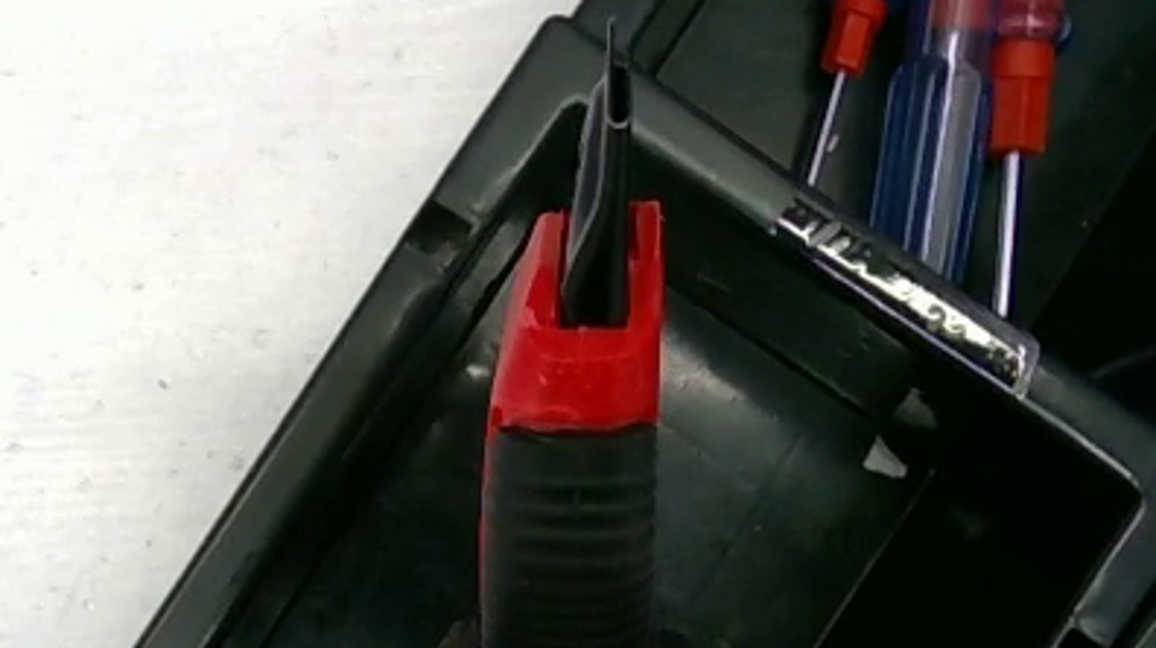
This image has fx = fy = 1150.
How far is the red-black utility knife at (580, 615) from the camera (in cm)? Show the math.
True size ≈ 1.7 cm
Edges: (479, 612), (645, 618)
Size in the image = √((645 − 479)² + (618 − 612)²) = 166 px
Depth = focal length × true size / size in the image = 1150 × 1.7 / 166 = 11.8 cm
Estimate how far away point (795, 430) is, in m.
0.24
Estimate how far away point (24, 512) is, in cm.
23.3
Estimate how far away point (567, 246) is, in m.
0.12
